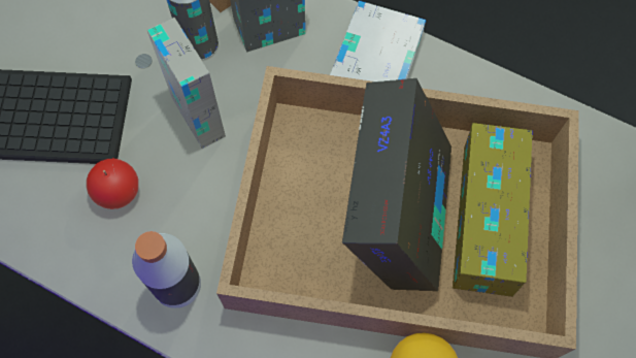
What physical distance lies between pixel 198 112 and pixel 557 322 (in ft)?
1.607

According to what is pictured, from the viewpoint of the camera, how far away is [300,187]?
0.911m

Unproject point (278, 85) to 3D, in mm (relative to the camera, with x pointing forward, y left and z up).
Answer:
(915, 51, 122)

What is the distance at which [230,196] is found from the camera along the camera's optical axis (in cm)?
90.8

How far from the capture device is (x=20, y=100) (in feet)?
3.093

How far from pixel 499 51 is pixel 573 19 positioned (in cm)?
23.0

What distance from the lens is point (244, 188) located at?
832 millimetres

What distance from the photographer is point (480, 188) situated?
2.749 ft

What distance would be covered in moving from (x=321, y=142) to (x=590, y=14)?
1205 millimetres

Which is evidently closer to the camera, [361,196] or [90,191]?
[361,196]

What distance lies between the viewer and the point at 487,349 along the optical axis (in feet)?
2.724

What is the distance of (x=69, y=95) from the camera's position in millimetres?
946

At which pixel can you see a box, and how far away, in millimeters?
(378, 44), 963 millimeters

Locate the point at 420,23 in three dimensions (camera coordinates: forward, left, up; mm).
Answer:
(978, -143, 218)

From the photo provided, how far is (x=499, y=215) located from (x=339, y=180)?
8.33 inches

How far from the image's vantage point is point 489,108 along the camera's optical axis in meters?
0.884
